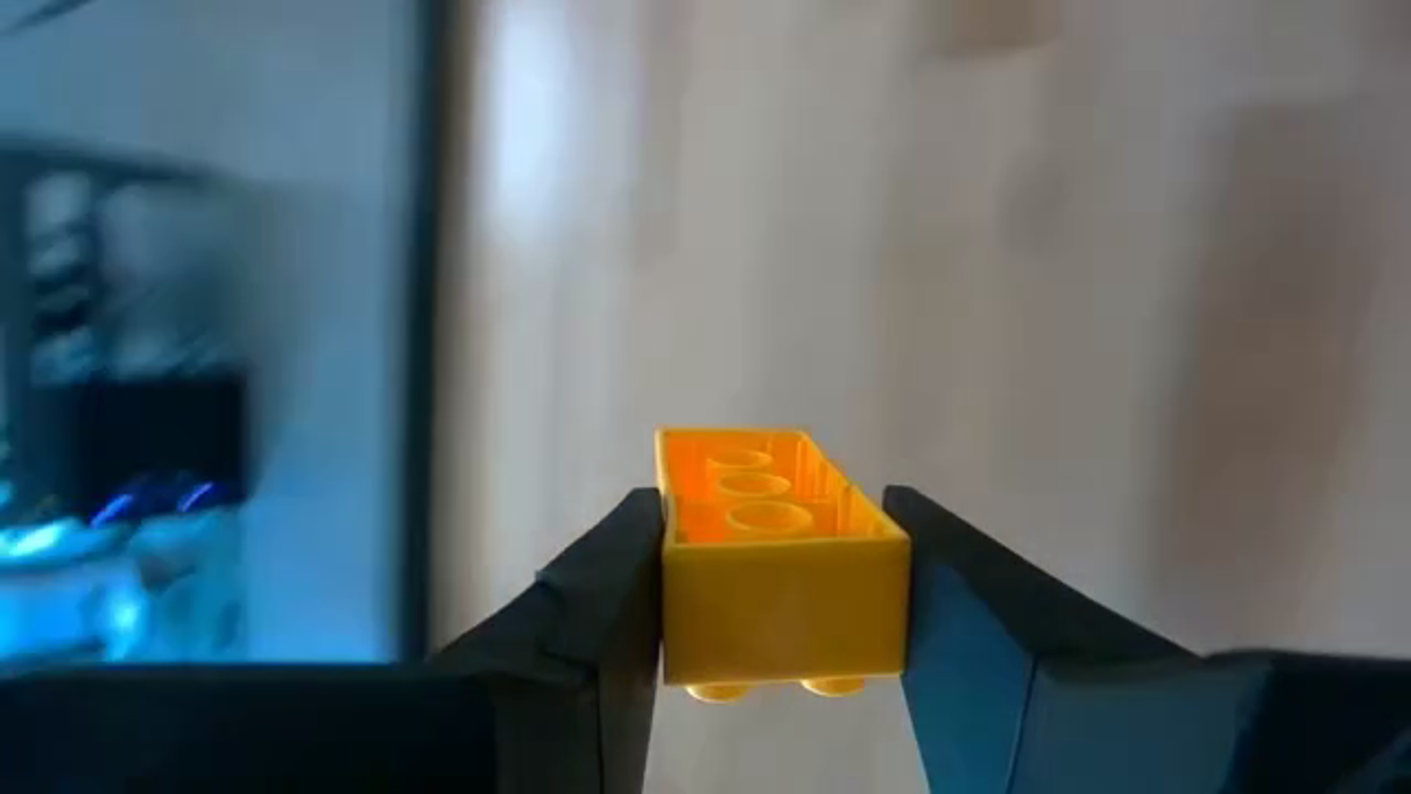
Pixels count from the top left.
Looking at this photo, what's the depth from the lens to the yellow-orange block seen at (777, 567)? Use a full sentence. The yellow-orange block seen at (777, 567) has a depth from the camera of 85 millimeters.
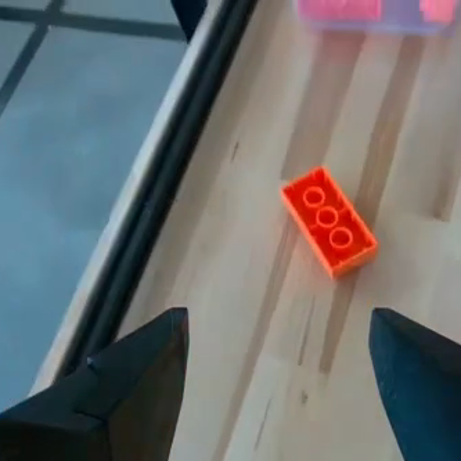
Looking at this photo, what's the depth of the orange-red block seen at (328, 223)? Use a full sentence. The orange-red block seen at (328, 223) has a depth from the camera of 282 millimeters.
